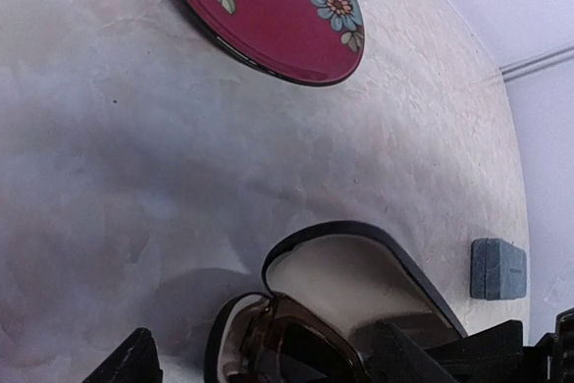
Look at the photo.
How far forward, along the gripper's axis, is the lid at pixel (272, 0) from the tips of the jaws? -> about 16.1 centimetres
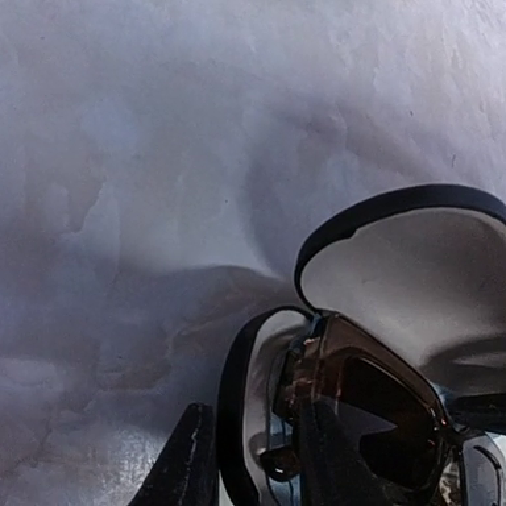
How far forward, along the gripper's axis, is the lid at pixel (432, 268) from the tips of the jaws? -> about 4.2 centimetres
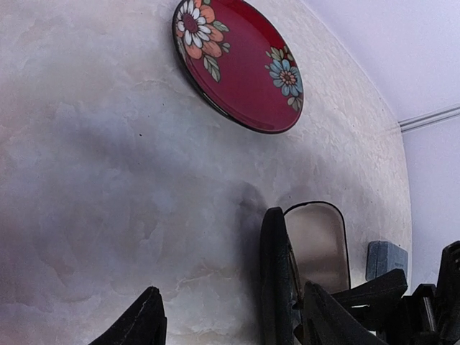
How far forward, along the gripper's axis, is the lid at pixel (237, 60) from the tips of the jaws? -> about 18.4 centimetres
